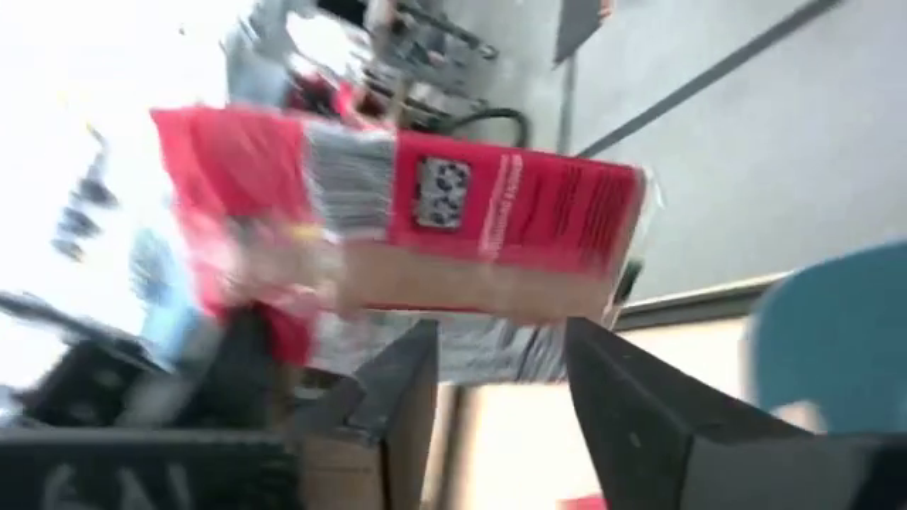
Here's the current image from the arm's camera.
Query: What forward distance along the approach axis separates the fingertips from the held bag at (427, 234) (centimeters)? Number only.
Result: 4.4
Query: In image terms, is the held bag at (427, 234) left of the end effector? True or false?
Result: true
